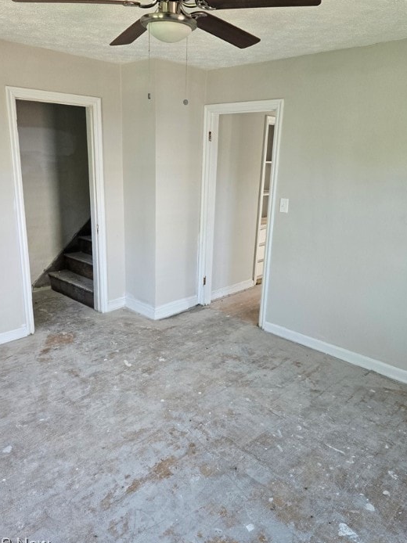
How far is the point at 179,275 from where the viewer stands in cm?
391

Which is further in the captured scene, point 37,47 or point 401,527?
point 37,47

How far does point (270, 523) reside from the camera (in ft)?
5.76

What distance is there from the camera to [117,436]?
223cm

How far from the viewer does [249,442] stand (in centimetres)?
223

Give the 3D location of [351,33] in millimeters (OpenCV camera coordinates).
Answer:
(903, -1459, 2305)

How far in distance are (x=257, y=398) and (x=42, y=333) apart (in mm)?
2007

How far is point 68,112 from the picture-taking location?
4335 mm

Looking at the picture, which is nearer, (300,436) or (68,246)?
(300,436)

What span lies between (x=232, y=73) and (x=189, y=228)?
1.48 m

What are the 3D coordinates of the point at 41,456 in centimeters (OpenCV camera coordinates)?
(-87, 100, 207)

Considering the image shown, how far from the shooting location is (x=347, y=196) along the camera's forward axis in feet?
9.43

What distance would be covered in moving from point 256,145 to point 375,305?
228cm

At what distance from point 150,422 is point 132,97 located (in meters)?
2.75

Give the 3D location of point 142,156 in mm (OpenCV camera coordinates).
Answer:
(-558, -1056, 3469)

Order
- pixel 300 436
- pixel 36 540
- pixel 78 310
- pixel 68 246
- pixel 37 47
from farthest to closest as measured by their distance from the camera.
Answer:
pixel 68 246, pixel 78 310, pixel 37 47, pixel 300 436, pixel 36 540

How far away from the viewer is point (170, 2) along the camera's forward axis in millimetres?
1476

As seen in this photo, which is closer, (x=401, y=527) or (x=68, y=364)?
(x=401, y=527)

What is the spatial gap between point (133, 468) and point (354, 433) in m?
1.31

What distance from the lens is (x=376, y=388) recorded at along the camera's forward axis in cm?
278

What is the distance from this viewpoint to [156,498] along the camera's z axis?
185cm

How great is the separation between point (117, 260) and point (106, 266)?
14 centimetres

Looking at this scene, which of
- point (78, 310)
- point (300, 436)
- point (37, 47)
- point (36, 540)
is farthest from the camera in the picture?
point (78, 310)
